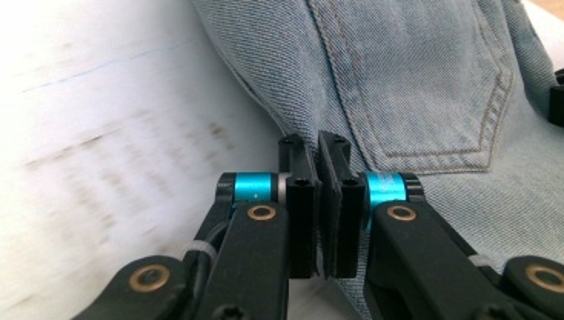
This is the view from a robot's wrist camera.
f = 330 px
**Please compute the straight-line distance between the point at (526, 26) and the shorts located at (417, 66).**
9.0 cm

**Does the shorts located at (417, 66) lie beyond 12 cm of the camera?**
yes

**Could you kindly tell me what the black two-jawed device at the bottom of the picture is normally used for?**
Gripping and holding objects

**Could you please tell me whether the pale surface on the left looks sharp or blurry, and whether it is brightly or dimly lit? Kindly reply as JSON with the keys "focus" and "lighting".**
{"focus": "blurry", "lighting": "bright"}

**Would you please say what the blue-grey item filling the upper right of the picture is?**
A denim garment

